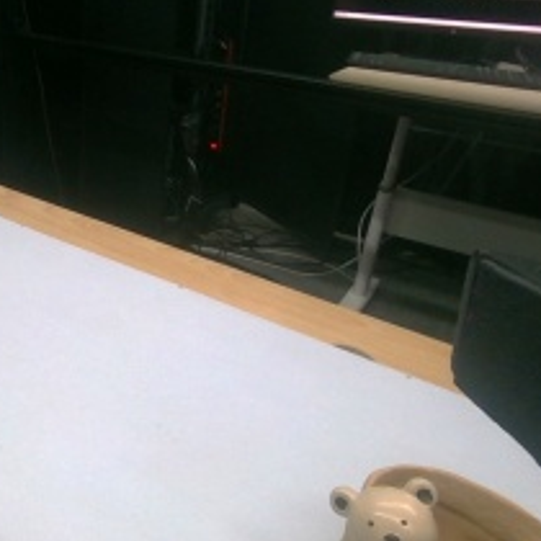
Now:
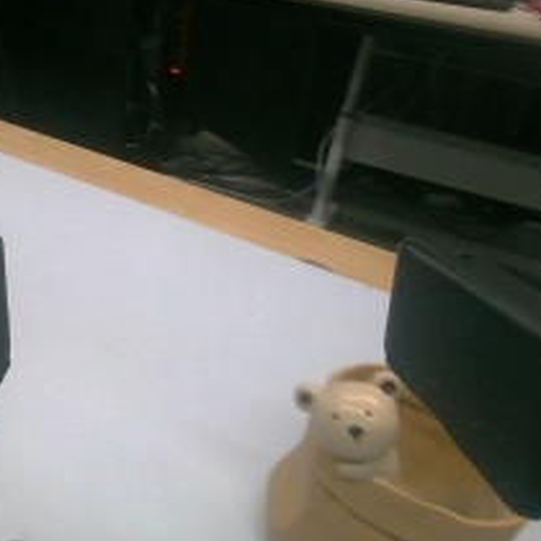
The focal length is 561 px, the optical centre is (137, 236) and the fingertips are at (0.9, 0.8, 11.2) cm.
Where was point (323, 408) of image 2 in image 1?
[358, 514]
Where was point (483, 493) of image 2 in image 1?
out of view
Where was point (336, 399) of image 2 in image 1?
[371, 505]
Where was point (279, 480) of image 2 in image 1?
out of view
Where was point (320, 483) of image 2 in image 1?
out of view
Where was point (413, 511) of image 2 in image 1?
out of view
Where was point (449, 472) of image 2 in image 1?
out of view
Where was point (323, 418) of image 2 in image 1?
[358, 524]
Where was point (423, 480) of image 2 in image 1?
out of view
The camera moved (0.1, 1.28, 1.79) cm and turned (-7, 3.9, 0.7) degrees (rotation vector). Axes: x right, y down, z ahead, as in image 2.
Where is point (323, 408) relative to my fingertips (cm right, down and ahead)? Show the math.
Same point in image 1: (358, 514)
Lens distortion: small, but there's too little parallax to triangulate reliably
Depth by eye ≈ 18.9 cm
Right of the camera = (x - centre x) · depth / focal length = (323 - 137) · 18.9 / 561 = 6.3 cm
Down from the camera = (y - centre y) · depth / focal length = (408 - 236) · 18.9 / 561 = 5.8 cm
Offset = (right, down, depth) - fingertips = (6.3, 5.8, 18.9) - (0.9, 0.8, 11.2) = (5.4, 5.0, 7.7) cm
If I closed now, would that point be between the fingertips? no
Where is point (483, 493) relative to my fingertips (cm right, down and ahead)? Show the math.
Same point in image 1: out of view, so can't triangulate
Depth by eye ≈ 21.6 cm
Right of the camera ≈ 13.5 cm
Down from the camera ≈ 10.0 cm
Offset = (right, down, depth) - fingertips = (13.5, 10.0, 21.6) - (0.9, 0.8, 11.2) = (12.6, 9.2, 10.4) cm
If I closed now, would that point be between the fingertips? no
